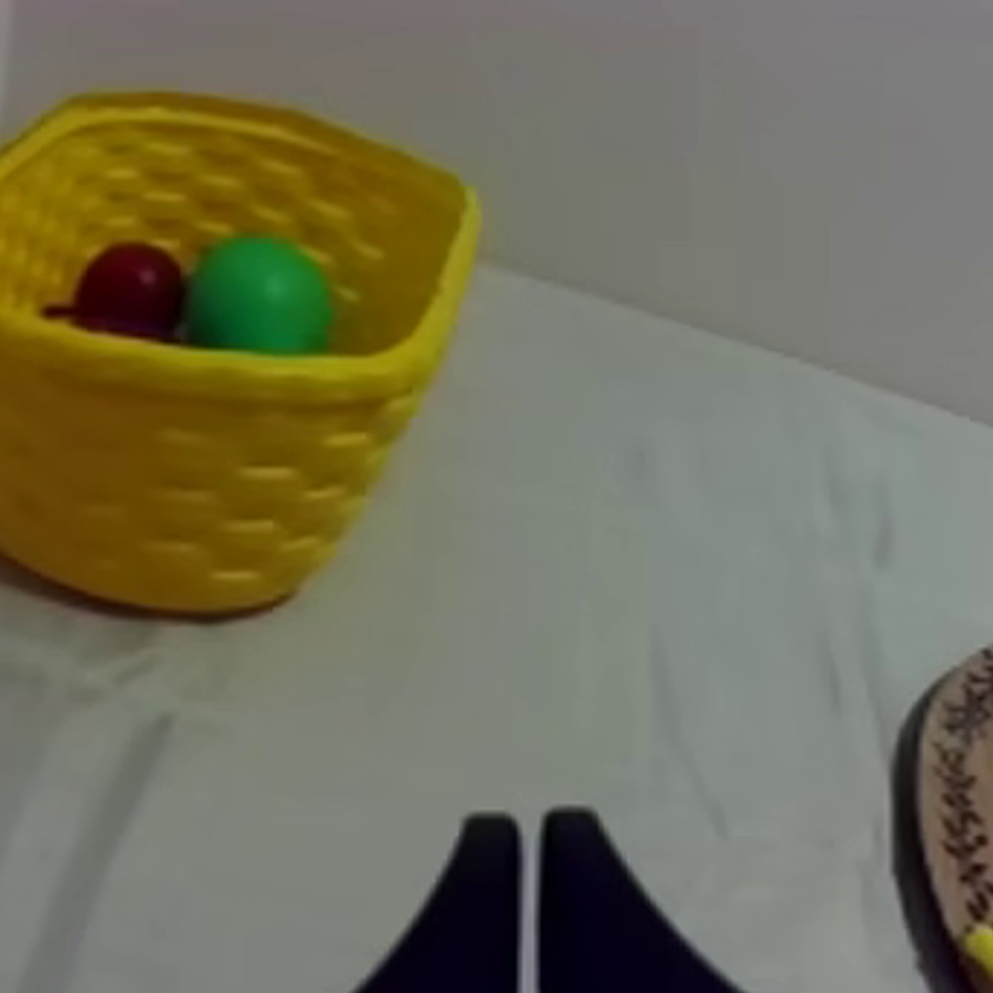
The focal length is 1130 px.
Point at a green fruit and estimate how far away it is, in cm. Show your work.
Pixel: (256, 297)
Opposite edges: (188, 287), (330, 301)
Size in pixels = sqrt((330 - 188)**2 + (301 - 287)**2) = 143 px
Real size ~ 5.8 cm
Depth = focal length * real size / size in pixels = 1130 * 5.8 / 143 = 45.8 cm
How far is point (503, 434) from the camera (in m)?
0.520
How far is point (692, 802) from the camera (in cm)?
36.7
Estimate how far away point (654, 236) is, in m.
0.641
